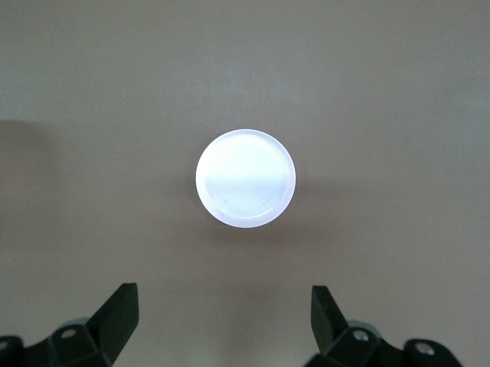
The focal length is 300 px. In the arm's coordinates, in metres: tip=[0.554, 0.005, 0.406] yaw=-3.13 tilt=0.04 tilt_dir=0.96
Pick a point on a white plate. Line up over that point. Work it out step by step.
White plate: pixel (246, 175)
Spot straight below the gripper: (243, 185)
Error right in the image ≈ 0.004 m
Error up in the image ≈ 0.019 m
Image right, in the arm's axes = (cos(yaw), sin(yaw)) = (cos(-3.13), sin(-3.13)) = (-1.000, -0.012)
Image up, in the arm's axes = (-sin(yaw), cos(yaw)) = (0.012, -1.000)
Move = error right × image right + error up × image up = 0.004 × (-1.000, -0.012) + 0.019 × (0.012, -1.000) = (-0.004, -0.019) m
Target = tip + move = (0.554, 0.005) + (-0.004, -0.019) = (0.550, -0.014) m
Length of the move = √((-0.004)² + (-0.019)²) = 0.019 m
Lined up to begin with (within 0.02 m)? 0.019 < 0.02, so yes
